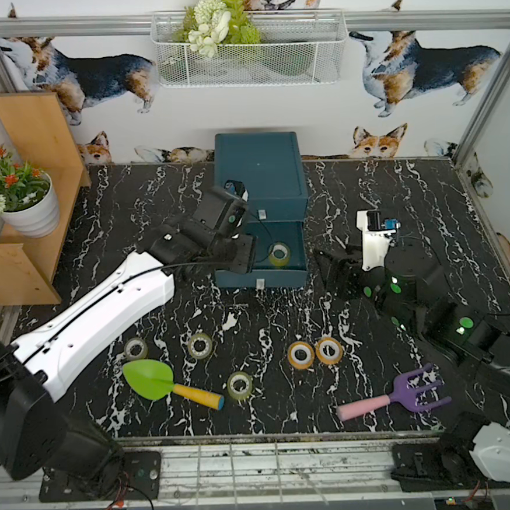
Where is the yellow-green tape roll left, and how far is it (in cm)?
(136, 349), 89.9 cm
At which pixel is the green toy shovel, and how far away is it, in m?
(153, 378), 0.846 m
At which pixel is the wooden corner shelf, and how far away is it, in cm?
(18, 268), 83.9 cm
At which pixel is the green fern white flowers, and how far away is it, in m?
(213, 20), 0.806 m
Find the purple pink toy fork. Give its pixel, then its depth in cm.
(407, 394), 83.9 cm
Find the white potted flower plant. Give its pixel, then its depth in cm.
(1, 189), 88.8 cm
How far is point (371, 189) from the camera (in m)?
1.182
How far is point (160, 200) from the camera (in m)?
1.162
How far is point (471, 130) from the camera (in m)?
1.183
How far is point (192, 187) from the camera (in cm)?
119.1
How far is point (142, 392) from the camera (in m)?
0.832
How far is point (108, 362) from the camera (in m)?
0.884
